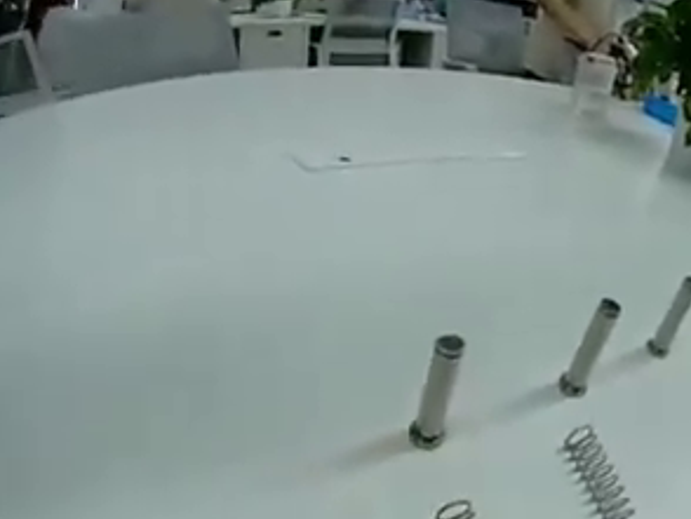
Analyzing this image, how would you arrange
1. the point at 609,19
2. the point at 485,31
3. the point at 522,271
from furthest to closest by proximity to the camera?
the point at 485,31 > the point at 609,19 > the point at 522,271

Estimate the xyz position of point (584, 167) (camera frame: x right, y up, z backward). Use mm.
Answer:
(313, 136, -610)

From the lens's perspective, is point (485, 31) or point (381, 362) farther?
point (485, 31)

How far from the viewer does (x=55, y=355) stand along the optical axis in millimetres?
253

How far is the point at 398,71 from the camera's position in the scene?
43.16 inches

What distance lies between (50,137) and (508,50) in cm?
250.2

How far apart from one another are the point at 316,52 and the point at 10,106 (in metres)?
1.939

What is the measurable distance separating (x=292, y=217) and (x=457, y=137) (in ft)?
1.096

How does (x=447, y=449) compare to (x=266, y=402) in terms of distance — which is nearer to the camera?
(x=447, y=449)

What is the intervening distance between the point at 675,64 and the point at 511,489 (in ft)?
2.589

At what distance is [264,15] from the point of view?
3.157m

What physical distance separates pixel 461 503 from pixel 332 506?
2.18 inches

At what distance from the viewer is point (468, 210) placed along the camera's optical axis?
1.442 ft

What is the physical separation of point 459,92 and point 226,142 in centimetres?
54.7

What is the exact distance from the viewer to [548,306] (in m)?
0.319

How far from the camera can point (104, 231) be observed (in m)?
0.382

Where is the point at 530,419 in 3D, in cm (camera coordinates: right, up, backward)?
(9.4, -7.9, -23.0)

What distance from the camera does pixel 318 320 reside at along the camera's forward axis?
29.0 centimetres

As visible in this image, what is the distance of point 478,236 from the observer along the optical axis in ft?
1.305

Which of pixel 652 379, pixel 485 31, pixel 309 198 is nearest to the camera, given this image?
pixel 652 379

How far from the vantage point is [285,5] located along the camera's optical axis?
3273 mm

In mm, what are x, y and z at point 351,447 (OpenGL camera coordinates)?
(2, -84, -212)
